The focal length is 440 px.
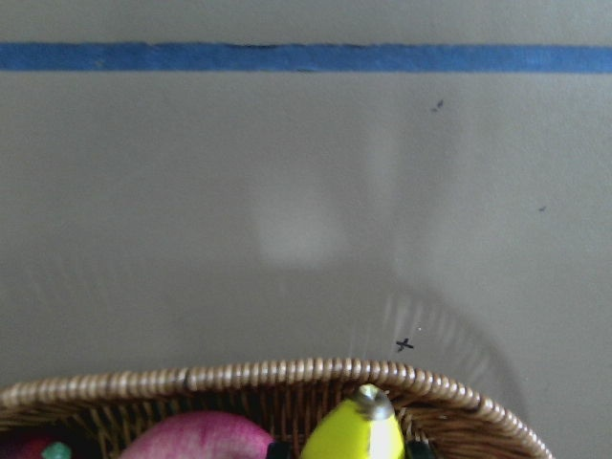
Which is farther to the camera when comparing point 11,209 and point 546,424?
point 546,424

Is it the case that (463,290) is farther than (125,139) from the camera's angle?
Yes

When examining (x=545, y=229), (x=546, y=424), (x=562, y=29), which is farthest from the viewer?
(x=546, y=424)

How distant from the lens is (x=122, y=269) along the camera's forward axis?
0.615 feet

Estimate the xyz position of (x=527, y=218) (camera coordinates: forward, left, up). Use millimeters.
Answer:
(190, -95, 4)

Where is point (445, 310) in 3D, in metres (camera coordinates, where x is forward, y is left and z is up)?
(0.201, -0.063, -0.037)

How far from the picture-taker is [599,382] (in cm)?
21.6

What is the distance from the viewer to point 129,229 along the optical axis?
183mm

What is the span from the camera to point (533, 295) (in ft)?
0.659

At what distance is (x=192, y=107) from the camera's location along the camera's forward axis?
171 millimetres

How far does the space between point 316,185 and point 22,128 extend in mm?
116

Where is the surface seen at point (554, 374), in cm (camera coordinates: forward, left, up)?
(21.3, -12.0, -7.1)

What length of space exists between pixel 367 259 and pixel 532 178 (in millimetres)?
77

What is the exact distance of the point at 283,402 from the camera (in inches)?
7.83

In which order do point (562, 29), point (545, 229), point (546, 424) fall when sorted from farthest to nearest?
point (546, 424), point (545, 229), point (562, 29)

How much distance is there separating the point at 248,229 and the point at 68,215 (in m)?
0.073

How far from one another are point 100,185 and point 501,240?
0.556 feet

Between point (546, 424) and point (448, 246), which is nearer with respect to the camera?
point (448, 246)

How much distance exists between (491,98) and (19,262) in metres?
0.204

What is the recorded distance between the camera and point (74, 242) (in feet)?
0.602

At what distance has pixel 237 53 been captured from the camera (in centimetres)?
16.6

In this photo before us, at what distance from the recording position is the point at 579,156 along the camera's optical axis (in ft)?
0.602

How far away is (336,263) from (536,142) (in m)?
0.097
